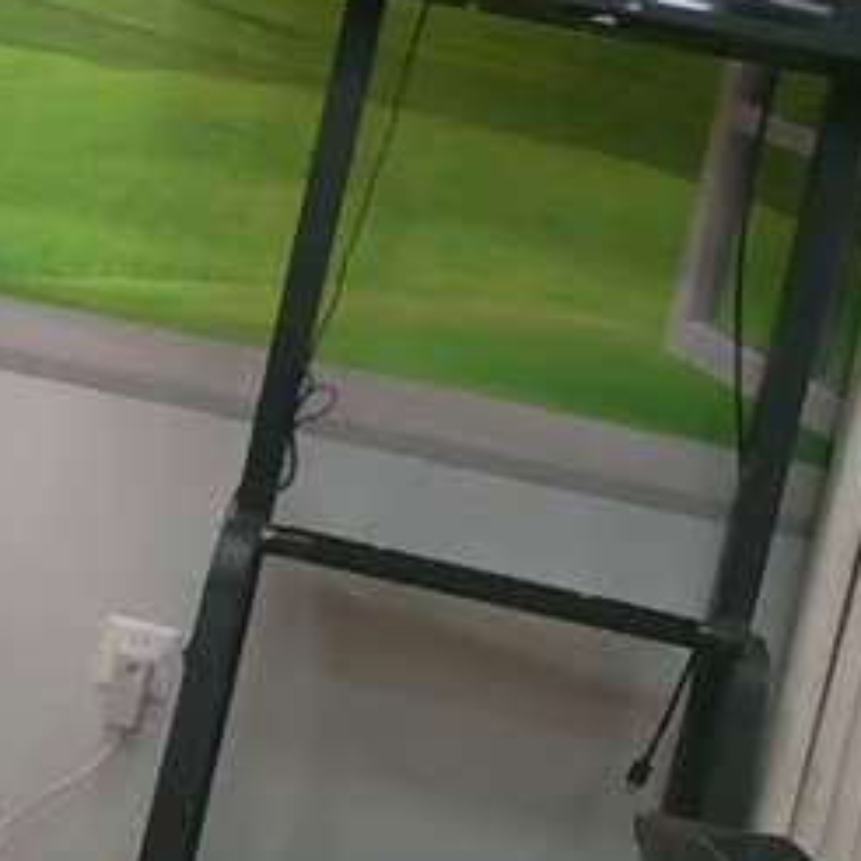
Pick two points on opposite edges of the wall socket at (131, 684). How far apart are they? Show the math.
Real size ≈ 12.2 cm
Edge pixels: (122, 728), (145, 625)
Size in the image = √((145 − 122)² + (728 − 625)²) = 106 px
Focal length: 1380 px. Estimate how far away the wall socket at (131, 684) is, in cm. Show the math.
Depth = focal length × real size / size in the image = 1380 × 12.2 / 106 = 158.8 cm
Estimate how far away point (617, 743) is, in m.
1.592
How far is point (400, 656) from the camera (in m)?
1.604
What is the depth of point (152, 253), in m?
1.596
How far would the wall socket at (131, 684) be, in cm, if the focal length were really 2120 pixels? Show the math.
Depth = focal length × real size / size in the image = 2120 × 12.2 / 106 = 244.0 cm
